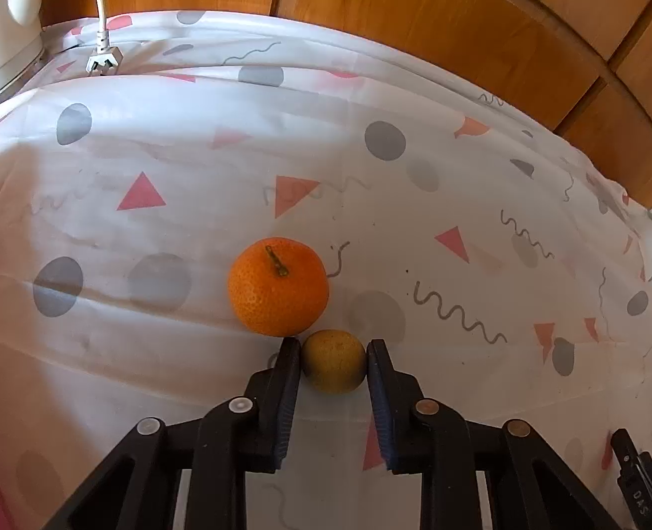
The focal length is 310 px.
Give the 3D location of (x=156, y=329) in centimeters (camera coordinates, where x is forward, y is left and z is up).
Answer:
(11.2, 7.0, -2.7)

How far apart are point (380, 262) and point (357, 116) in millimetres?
108

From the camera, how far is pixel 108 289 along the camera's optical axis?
0.365 ft

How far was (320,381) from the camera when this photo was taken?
0.363 ft

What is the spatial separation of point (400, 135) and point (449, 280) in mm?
109

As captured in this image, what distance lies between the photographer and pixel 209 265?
0.435ft

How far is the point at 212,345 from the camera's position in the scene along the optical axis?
11.7cm

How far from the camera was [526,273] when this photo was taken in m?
0.19

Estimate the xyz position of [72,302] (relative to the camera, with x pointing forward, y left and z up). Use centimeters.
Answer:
(10.2, 11.4, -1.7)

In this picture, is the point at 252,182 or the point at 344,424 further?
the point at 252,182

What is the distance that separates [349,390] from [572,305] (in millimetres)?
212

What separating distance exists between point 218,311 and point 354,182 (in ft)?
0.36

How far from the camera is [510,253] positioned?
196mm

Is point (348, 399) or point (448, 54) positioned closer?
point (348, 399)

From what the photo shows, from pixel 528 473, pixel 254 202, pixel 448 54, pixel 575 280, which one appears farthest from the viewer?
pixel 448 54

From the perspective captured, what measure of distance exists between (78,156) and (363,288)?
19.0 centimetres

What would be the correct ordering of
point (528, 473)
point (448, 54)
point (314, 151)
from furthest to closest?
point (448, 54)
point (314, 151)
point (528, 473)

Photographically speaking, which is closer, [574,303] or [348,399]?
[348,399]

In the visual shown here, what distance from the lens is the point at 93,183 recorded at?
0.430ft

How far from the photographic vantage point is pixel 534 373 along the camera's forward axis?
5.96 inches

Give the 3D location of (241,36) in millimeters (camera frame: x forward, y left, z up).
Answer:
(226, 83, 219)

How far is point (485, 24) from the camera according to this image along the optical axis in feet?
0.71

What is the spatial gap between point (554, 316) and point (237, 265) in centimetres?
21.8
